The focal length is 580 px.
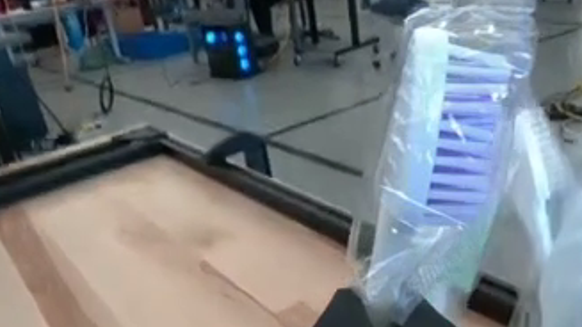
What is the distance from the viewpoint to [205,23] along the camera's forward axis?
200.84 inches

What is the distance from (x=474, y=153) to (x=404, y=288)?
0.03 metres

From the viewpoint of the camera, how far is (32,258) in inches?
21.82

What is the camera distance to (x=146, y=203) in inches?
25.21

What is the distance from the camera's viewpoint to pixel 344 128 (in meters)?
3.41

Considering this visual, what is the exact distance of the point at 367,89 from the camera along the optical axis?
408.7 centimetres

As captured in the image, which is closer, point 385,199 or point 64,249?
point 385,199

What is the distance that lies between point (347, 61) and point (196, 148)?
4.37m

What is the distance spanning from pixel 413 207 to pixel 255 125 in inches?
142.57

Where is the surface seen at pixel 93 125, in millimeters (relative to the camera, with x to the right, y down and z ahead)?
(-1374, -259, 4151)

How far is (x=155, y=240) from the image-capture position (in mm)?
551

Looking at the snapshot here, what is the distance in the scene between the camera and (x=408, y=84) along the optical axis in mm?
98

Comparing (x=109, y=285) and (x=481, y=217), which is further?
(x=109, y=285)

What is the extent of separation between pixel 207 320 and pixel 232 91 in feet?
14.07

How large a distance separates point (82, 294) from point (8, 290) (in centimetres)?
7.6

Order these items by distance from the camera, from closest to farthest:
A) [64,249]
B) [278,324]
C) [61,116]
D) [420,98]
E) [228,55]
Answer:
[420,98], [278,324], [64,249], [61,116], [228,55]

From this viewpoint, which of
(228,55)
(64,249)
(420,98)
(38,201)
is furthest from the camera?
(228,55)

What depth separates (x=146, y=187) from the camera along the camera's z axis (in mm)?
688

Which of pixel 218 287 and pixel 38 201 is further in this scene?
pixel 38 201

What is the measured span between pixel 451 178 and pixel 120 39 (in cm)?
631.0

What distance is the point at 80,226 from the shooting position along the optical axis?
610mm

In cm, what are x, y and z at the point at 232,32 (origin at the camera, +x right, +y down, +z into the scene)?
(-48.1, -108.3, 497.6)

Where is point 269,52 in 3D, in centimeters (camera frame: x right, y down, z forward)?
(-18.2, -99.0, 532.0)
